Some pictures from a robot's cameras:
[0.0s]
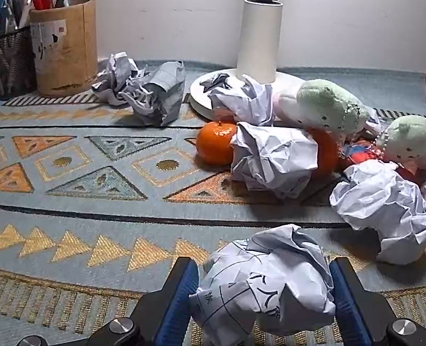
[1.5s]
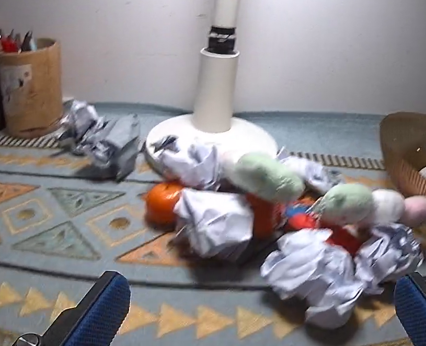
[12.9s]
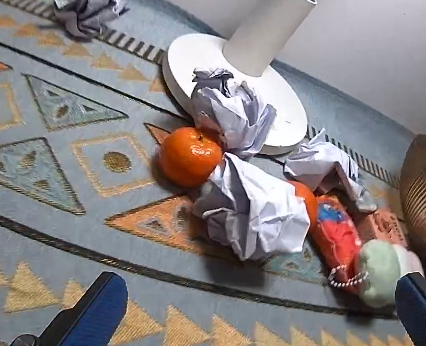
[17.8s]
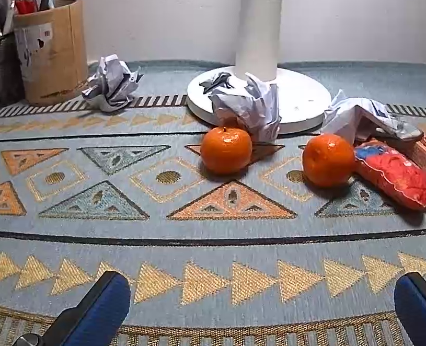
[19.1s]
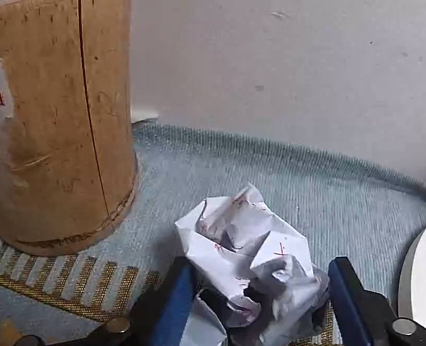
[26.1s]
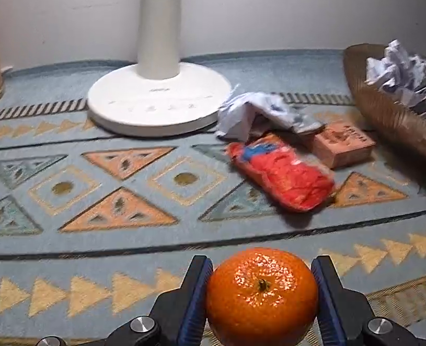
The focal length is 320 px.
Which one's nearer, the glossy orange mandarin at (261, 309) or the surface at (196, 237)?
That's the glossy orange mandarin at (261, 309).
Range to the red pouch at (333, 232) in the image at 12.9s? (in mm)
Approximately 227 mm.
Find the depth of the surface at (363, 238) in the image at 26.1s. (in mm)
It's about 213 mm away.
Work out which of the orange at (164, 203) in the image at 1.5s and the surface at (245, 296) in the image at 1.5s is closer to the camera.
The surface at (245, 296) in the image at 1.5s is closer to the camera.
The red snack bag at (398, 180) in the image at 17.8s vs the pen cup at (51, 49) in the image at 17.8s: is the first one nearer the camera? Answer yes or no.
Yes.
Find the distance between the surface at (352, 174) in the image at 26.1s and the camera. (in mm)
It's 269 mm away.
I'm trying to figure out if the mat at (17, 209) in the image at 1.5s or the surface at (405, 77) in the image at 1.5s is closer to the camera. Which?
I'd say the mat at (17, 209) in the image at 1.5s.
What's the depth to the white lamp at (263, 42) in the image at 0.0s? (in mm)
Maybe 351 mm.
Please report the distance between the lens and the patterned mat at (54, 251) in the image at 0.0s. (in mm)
That's 190 mm.
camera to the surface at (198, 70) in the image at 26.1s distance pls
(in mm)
About 380 mm from the camera.
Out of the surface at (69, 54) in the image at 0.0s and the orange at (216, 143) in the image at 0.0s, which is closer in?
It's the orange at (216, 143) in the image at 0.0s.
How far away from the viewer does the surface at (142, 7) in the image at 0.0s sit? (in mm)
The depth is 407 mm.
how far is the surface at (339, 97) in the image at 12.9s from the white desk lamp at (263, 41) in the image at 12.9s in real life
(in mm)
approx 176 mm
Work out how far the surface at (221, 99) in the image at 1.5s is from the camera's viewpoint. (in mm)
383 mm.
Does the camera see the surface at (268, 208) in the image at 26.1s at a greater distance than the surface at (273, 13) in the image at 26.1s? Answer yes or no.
No.
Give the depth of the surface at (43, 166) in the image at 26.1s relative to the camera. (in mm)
Depth: 256 mm.
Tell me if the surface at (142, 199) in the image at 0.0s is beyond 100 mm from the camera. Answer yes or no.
Yes.
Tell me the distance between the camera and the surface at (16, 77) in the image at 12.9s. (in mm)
The depth is 193 mm.
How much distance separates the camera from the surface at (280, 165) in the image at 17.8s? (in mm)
Estimated at 258 mm.
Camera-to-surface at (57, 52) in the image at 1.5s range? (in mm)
Close to 375 mm.
